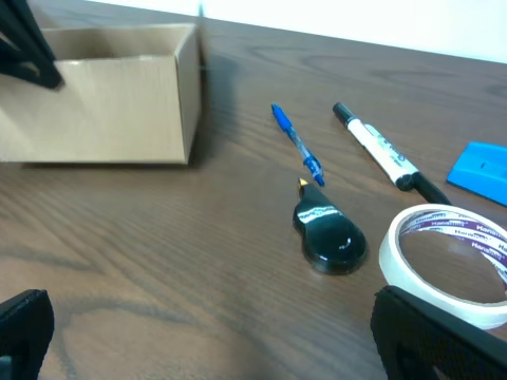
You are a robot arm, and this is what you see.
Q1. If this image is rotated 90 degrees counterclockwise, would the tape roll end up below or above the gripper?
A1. Above

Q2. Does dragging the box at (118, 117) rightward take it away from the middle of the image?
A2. No

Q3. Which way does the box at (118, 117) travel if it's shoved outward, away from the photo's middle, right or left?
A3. Left

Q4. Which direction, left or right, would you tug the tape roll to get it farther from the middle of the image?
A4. Right

